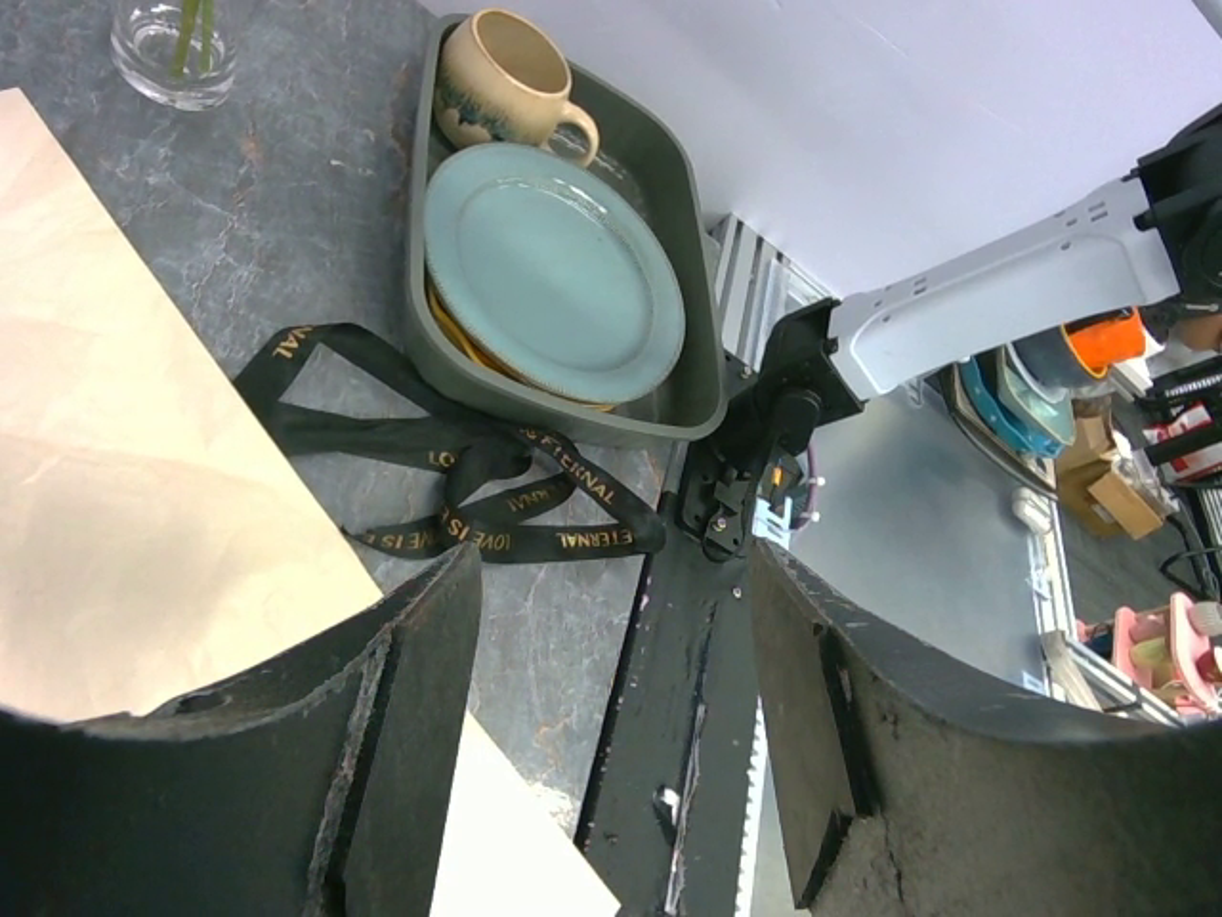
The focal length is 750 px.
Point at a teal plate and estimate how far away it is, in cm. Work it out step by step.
Position in the image: (548, 268)
Endpoints: (430, 183), (675, 362)
Size in pixels = √((675 - 430)² + (362 - 183)²) = 303 px
True size ≈ 21.8 cm
Depth = focal length · true size / size in pixels = 750 · 21.8 / 303 = 54.0 cm
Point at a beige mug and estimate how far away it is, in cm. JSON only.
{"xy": [503, 75], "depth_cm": 53.6}
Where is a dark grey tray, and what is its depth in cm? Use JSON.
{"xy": [642, 163], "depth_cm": 70.6}
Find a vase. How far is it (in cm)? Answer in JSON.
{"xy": [172, 46], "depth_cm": 45.8}
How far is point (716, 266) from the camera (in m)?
0.765
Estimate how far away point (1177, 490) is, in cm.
333.1
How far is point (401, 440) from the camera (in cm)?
46.5
